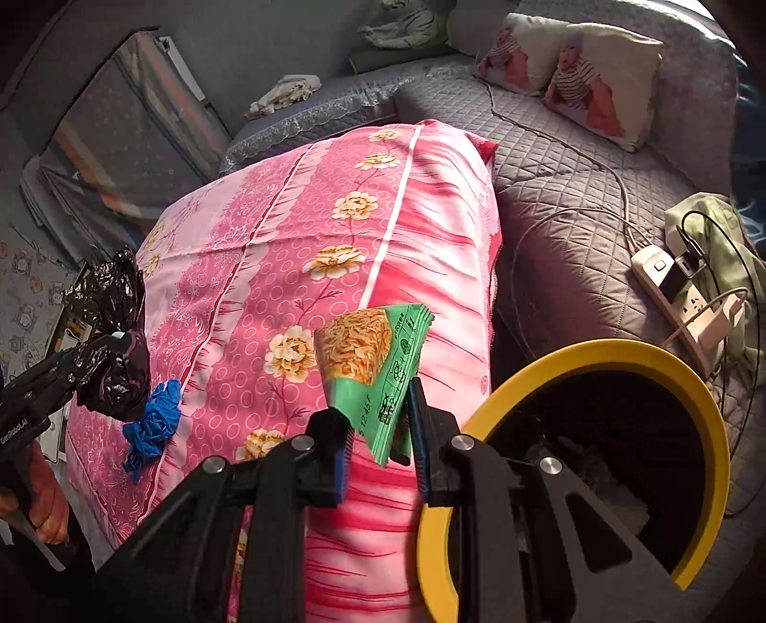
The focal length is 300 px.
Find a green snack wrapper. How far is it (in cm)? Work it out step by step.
Pixel: (368, 351)
Opposite edges: (317, 357), (406, 386)
Size in pixels = √((406 - 317)² + (386 - 357)²) = 94 px
Actual size ≈ 3.5 cm
Distance from the camera = focal length · actual size / size in pixels = 300 · 3.5 / 94 = 11.2 cm
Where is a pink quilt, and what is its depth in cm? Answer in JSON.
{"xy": [371, 217], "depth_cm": 28.4}
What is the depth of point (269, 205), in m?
0.37
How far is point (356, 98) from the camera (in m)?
1.11
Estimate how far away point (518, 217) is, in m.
0.44
